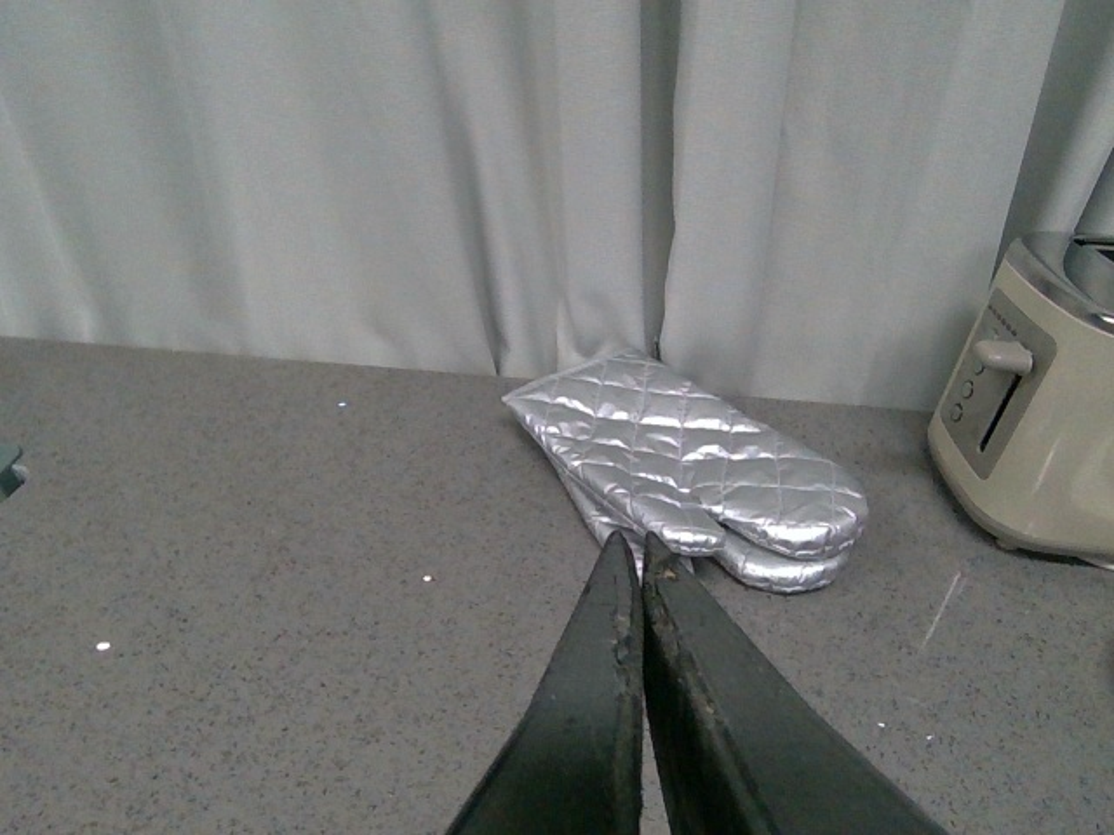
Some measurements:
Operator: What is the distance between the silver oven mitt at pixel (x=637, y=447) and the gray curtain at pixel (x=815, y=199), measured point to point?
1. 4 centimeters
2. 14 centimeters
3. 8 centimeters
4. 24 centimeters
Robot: 4
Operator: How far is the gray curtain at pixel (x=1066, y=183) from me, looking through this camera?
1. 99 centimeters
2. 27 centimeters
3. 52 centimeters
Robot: 3
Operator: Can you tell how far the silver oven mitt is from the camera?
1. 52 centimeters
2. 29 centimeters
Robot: 1
